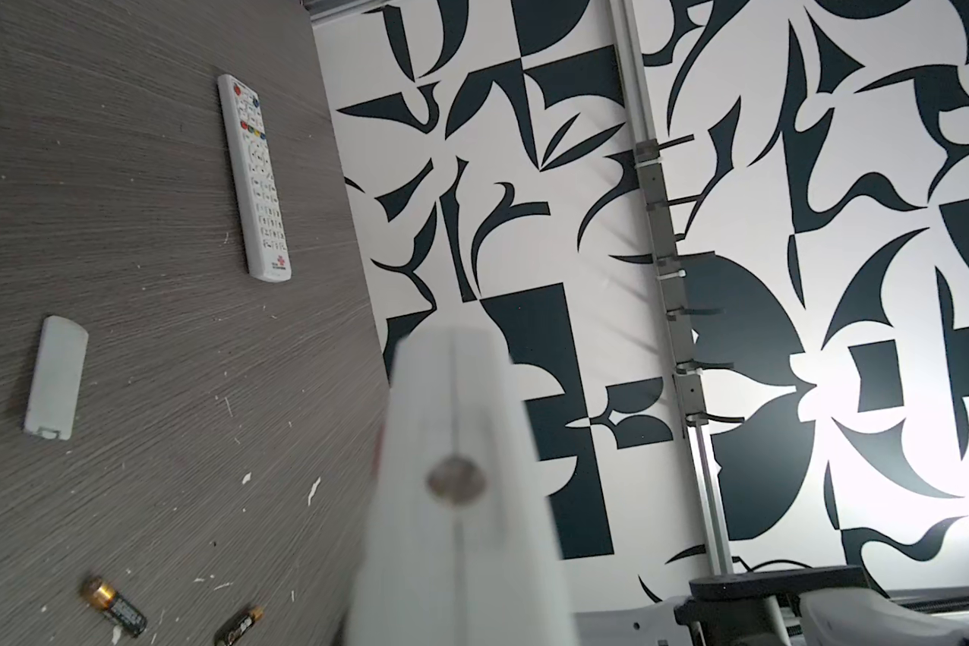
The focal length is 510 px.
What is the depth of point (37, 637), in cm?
24.5
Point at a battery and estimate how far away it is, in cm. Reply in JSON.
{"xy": [102, 596], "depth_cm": 27.2}
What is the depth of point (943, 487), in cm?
74.1
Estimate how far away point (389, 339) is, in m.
0.86
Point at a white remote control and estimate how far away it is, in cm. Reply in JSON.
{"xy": [269, 267], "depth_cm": 47.1}
